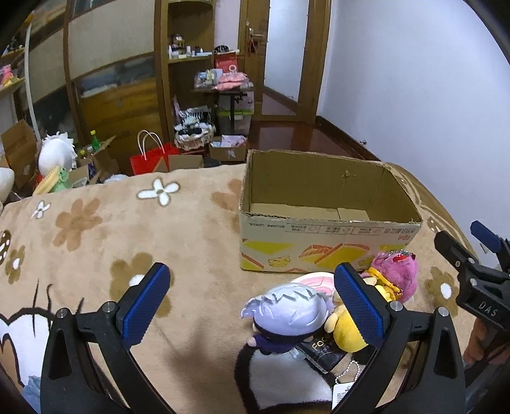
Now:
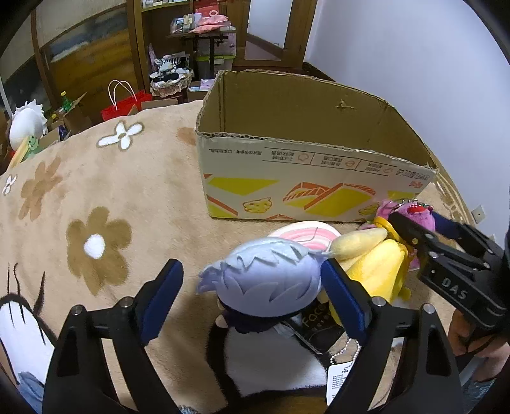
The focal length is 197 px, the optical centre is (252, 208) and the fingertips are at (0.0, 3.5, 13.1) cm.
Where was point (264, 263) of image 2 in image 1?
[288, 298]
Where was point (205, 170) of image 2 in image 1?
[243, 236]
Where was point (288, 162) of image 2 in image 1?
[302, 232]
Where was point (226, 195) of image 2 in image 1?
[256, 253]
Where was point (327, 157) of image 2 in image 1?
[329, 227]
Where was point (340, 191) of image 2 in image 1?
[341, 249]
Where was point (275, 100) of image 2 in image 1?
[293, 175]
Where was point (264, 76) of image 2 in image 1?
[284, 156]
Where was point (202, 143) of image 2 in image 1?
[244, 219]
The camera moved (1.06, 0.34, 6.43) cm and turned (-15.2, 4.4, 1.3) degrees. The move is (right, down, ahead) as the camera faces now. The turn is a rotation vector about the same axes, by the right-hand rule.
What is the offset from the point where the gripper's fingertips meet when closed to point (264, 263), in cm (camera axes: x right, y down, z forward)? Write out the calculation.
In image 1: (288, 298)
Lens distortion: too large to triangulate
Depth ≈ 9.3 cm
Right of the camera = (x - centre x) * depth / focal length = (264 - 252) * 9.3 / 197 = 0.6 cm
Down from the camera = (y - centre y) * depth / focal length = (263 - 208) * 9.3 / 197 = 2.6 cm
Offset = (right, down, depth) - fingertips = (0.6, 2.6, 9.3) - (0.0, 3.5, 13.1) = (0.6, -0.9, -3.8) cm
Would the fingertips close on that exact spot? maybe
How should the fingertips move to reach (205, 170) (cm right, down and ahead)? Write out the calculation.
In image 1: (243, 236)
Lens distortion: too large to triangulate
Depth ≈ 14.4 cm
Right of the camera ≈ -3.6 cm
Down from the camera ≈ -2.8 cm
Offset = (right, down, depth) - fingertips = (-3.6, -2.8, 14.4) - (0.0, 3.5, 13.1) = (-3.6, -6.3, 1.3) cm
Would the fingertips close on that exact spot? no
